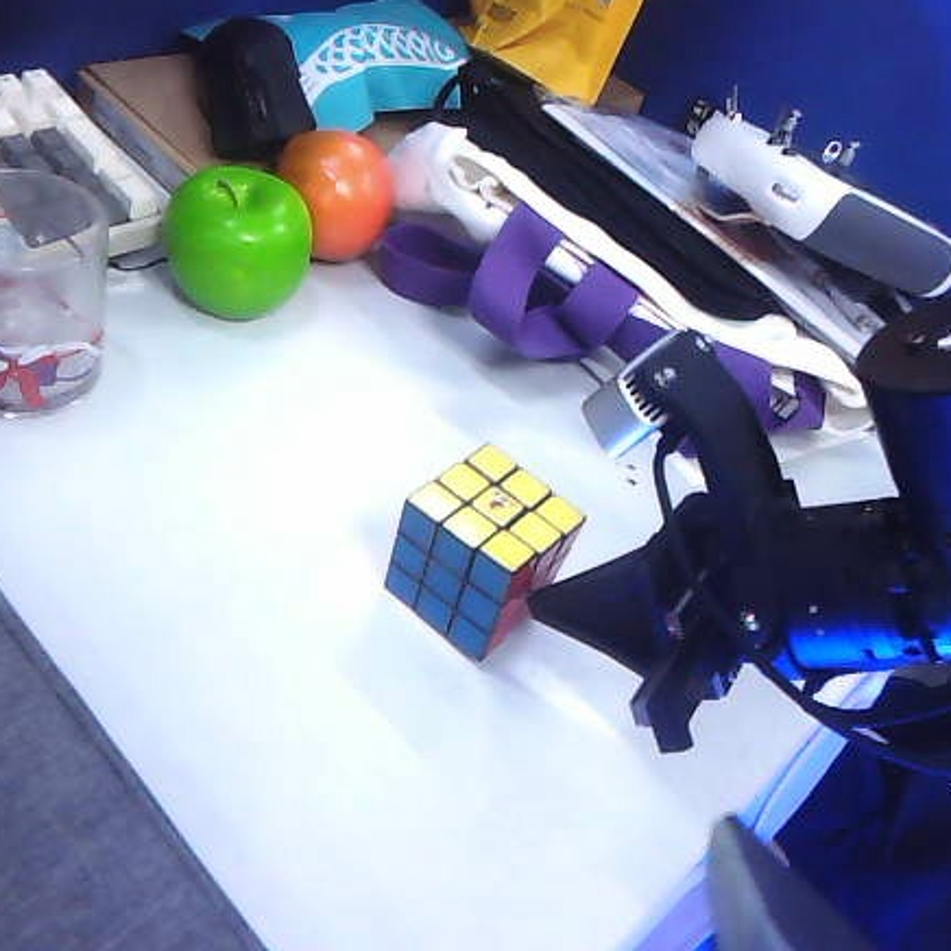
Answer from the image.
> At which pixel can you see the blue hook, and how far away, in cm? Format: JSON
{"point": null, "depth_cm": null}
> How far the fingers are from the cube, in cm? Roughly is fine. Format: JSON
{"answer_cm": 30}
